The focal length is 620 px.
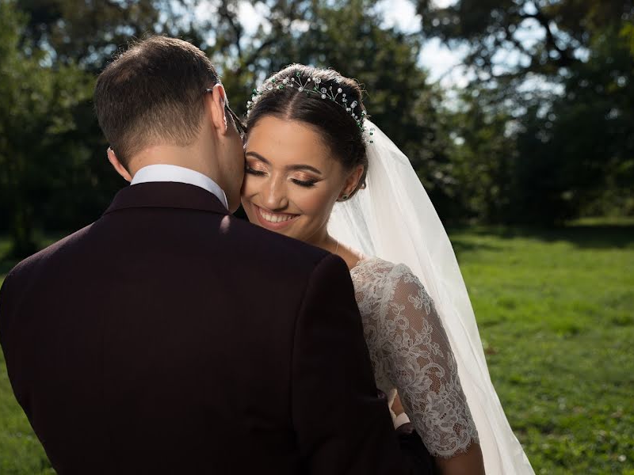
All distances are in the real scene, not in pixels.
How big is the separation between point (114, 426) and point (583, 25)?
32.8 meters

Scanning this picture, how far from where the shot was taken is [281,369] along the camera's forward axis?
1.40 meters

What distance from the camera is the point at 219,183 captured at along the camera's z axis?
1.86m

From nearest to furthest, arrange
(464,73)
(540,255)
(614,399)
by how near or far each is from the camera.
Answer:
(614,399) → (540,255) → (464,73)

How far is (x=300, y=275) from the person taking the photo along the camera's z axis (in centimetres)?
142

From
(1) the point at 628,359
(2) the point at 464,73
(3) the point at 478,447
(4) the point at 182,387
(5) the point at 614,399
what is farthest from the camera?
(2) the point at 464,73

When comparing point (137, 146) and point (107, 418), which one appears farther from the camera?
point (137, 146)

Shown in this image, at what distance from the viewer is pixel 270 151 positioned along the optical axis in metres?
2.53

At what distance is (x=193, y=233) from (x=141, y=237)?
13cm

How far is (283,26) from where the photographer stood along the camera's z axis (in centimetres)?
2552

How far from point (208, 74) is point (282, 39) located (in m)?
22.5

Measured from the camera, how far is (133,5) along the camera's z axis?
87.2ft

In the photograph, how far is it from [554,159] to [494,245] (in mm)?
8058

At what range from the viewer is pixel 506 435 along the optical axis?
2.87m

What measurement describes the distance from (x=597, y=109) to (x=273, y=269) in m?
24.9

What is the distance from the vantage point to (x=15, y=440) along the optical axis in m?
5.24

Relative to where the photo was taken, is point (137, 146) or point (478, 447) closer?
point (137, 146)

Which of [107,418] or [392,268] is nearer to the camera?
[107,418]

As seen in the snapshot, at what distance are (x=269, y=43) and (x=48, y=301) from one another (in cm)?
2357

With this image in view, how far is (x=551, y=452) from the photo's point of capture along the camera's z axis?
5227 mm

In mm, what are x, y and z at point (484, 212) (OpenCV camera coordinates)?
(8280, -1234, 30734)

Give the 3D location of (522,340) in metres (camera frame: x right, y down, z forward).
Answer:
(2.77, 1.39, 8.38)

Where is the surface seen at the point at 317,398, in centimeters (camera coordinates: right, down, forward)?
(0, 37, 140)
